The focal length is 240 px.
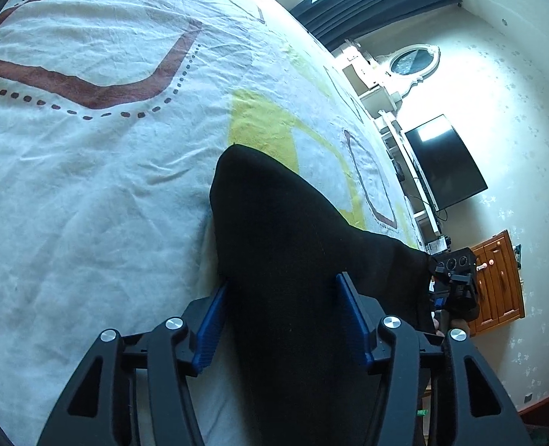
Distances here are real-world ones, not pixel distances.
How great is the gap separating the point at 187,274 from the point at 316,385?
0.299 feet

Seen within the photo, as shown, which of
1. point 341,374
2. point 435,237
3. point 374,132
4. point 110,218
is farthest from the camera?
point 435,237

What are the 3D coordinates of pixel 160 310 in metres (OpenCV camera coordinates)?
(-0.050, 0.038, 0.088)

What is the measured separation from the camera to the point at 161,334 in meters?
0.068

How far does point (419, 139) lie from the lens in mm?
1698

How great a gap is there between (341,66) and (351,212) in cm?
262.7

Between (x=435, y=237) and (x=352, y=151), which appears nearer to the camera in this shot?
(x=352, y=151)

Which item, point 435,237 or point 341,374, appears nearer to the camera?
point 341,374

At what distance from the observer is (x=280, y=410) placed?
9.2cm

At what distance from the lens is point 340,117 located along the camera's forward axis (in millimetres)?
500

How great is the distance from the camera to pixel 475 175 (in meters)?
1.267

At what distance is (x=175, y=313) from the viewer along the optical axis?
0.093 m

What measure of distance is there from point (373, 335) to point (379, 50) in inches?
132.33

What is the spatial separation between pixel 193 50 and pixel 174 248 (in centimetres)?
19.7

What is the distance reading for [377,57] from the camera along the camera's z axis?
2.212 metres

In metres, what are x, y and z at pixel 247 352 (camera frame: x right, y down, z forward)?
(-0.014, 0.064, 0.103)

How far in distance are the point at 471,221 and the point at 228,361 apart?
2.157 meters

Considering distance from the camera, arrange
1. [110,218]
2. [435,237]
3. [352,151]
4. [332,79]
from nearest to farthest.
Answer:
[110,218]
[352,151]
[332,79]
[435,237]

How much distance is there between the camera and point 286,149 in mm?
226

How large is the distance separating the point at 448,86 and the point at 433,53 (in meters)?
0.536

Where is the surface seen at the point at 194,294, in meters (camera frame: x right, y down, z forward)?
(-0.038, 0.034, 0.104)

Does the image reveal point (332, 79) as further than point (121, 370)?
Yes

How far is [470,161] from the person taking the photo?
4.312 ft
